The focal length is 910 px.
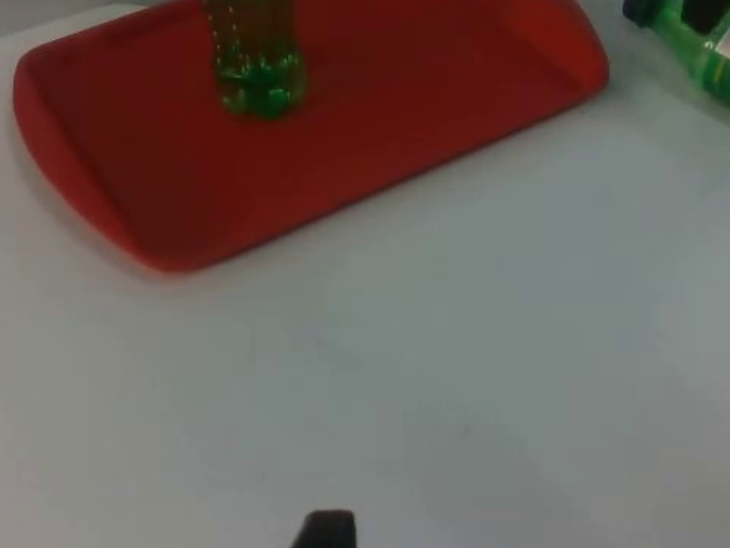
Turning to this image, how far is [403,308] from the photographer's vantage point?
509mm

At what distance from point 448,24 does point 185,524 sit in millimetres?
429

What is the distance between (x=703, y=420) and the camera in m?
0.455

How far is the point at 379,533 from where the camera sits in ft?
1.366

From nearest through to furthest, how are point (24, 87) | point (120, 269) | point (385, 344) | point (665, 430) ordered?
point (665, 430)
point (385, 344)
point (120, 269)
point (24, 87)

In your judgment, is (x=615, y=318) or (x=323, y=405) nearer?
(x=323, y=405)

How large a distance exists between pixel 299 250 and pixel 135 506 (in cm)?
18.1

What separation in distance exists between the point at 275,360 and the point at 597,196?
22.8 centimetres

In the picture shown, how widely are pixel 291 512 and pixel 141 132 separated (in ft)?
0.988

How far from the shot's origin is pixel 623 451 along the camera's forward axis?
0.443 metres

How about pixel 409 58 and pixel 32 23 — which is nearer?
pixel 409 58

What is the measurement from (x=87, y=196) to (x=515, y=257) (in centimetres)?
25.0

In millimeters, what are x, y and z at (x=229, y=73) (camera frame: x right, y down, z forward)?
(-87, -128, 599)

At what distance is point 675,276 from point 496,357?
0.120 m

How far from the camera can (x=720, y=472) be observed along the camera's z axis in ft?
1.423

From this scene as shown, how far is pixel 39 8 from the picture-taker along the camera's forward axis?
710 millimetres

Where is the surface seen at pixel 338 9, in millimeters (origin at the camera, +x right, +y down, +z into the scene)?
(-20, -200, 709)

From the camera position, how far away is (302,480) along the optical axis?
43.6 centimetres

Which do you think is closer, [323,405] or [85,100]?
[323,405]

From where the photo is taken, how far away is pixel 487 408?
462mm

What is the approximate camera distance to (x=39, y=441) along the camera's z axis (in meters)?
0.456

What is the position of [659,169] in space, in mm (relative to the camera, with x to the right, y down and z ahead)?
(186, -66, 583)

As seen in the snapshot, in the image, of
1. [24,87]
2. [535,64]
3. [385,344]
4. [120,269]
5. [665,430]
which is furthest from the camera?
[535,64]
